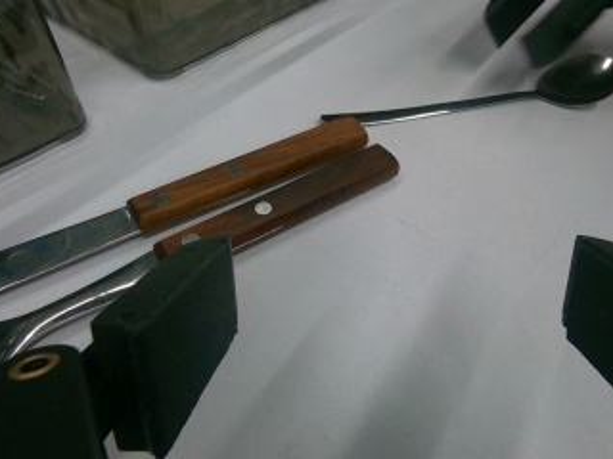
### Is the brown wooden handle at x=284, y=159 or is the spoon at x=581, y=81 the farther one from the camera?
spoon

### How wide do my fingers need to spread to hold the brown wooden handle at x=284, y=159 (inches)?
0.6

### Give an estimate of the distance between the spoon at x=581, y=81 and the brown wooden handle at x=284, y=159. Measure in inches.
7.0

